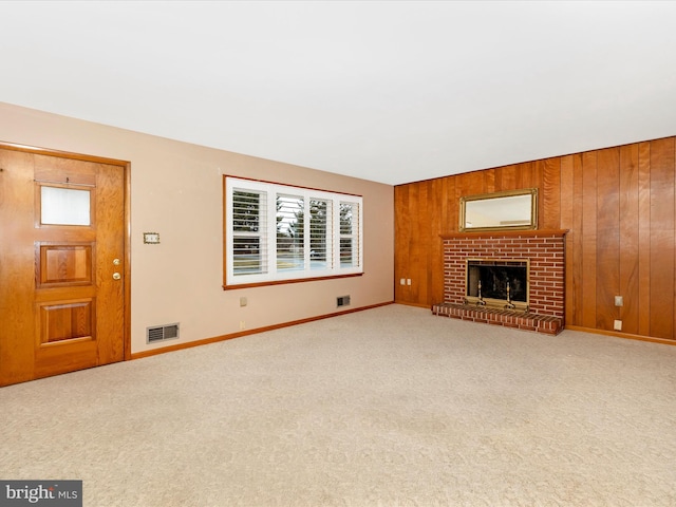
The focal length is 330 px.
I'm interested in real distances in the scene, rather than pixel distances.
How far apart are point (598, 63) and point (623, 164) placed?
264 centimetres

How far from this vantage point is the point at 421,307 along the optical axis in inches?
245

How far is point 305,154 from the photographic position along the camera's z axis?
4418mm

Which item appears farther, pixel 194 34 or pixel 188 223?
pixel 188 223

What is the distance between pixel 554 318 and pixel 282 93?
4.45m

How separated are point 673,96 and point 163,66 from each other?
13.1 ft

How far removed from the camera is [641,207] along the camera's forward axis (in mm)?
4078

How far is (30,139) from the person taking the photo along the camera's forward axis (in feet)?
9.64

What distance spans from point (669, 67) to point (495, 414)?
2.68m

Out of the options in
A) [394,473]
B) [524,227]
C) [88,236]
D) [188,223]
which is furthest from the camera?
[524,227]

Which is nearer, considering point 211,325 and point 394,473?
point 394,473

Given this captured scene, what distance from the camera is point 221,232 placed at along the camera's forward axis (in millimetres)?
4160

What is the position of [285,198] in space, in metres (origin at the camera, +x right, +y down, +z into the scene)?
(-0.75, -0.80, 4.82)

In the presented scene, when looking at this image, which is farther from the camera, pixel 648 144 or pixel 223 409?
pixel 648 144

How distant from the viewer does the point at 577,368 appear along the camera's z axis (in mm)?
3188

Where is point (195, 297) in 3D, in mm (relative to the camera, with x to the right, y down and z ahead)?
(-1676, 517, 3945)

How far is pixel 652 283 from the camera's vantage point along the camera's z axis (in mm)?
4008

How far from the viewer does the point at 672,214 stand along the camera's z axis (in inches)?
153

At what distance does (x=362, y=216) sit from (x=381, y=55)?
3.87 m

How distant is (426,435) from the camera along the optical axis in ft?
6.84

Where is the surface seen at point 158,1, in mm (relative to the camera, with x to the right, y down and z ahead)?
(-900, -1266, 1681)

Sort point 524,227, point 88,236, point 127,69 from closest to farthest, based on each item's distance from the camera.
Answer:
1. point 127,69
2. point 88,236
3. point 524,227

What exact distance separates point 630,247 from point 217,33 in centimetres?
501
